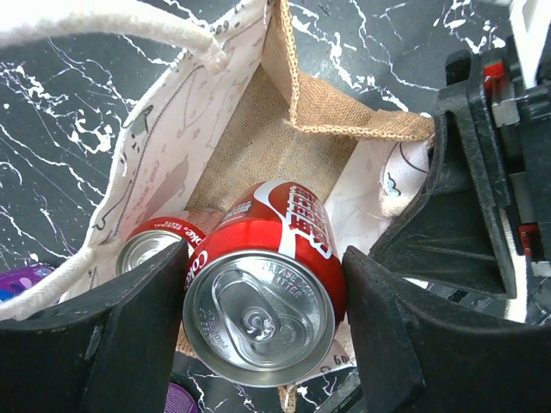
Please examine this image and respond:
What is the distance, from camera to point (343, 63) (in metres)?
0.29

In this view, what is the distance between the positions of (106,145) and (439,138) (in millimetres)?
287

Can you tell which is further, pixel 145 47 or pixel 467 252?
pixel 145 47

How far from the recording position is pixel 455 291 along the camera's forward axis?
30.3 centimetres

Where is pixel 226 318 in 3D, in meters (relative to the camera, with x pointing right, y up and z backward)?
(-0.015, -0.039, -0.119)

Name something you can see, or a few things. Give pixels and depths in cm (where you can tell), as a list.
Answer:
- bag [361, 120]
- red can [258, 292]: 11.5 cm

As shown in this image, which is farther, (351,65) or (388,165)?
(351,65)

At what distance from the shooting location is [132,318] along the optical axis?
0.08 m

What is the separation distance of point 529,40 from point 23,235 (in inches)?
15.73

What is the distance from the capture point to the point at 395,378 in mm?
80

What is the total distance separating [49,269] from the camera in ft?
1.03

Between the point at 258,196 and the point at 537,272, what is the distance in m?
0.13

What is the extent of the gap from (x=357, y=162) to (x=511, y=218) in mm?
134

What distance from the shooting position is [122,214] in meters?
0.18

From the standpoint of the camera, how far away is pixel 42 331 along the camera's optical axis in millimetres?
51

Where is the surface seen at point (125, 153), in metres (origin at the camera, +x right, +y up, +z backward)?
(-0.068, 0.026, -0.159)

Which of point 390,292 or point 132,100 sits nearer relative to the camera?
point 390,292

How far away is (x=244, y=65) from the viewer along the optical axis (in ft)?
0.79
